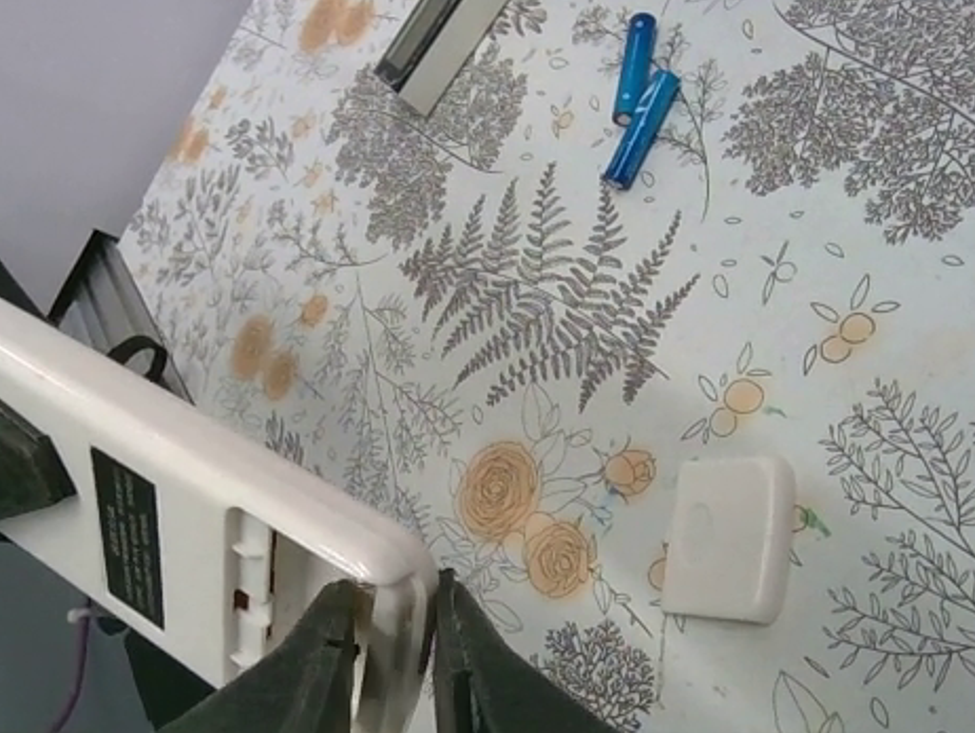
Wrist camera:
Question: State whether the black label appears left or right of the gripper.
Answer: left

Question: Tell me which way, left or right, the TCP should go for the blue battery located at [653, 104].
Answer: right

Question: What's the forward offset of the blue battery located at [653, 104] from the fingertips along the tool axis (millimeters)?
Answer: ~223 millimeters

